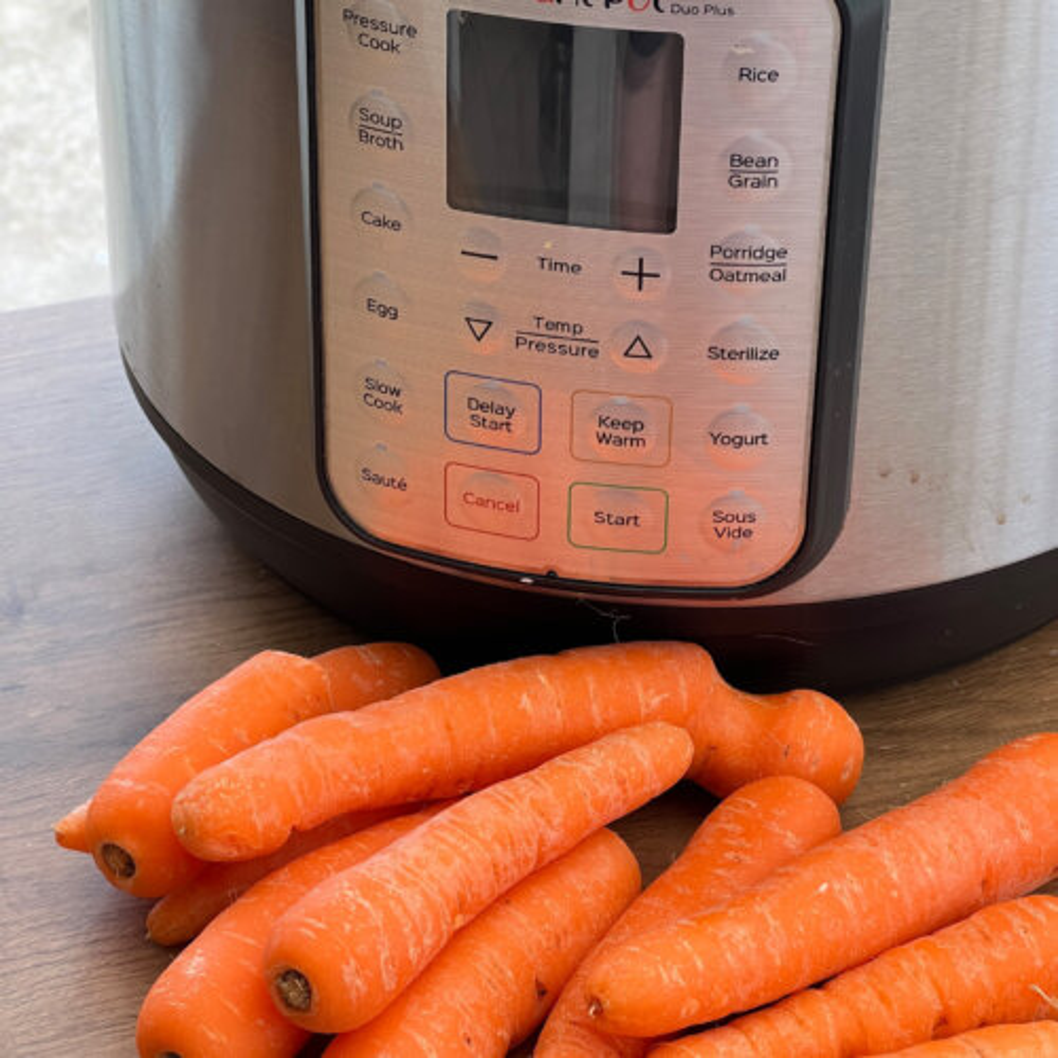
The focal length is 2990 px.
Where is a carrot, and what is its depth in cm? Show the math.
Pixel: (511, 739)
Edges: (174, 803), (828, 701)
Apparent span = sqrt((828 - 174)^2 + (803 - 701)^2) = 662 px
Physical span ≈ 16.4 cm
Depth = focal length * physical span / apparent span = 2990 * 16.4 / 662 = 74.1 cm
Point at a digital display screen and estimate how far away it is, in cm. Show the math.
Pixel: (563, 123)
Edges: (449, 83), (678, 161)
Apparent span = sqrt((678 - 449)^2 + (161 - 83)^2) = 242 px
Physical span ≈ 5.5 cm
Depth = focal length * physical span / apparent span = 2990 * 5.5 / 242 = 68.0 cm
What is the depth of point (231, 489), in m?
0.789
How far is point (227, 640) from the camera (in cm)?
81.5
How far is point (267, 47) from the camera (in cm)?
70.5
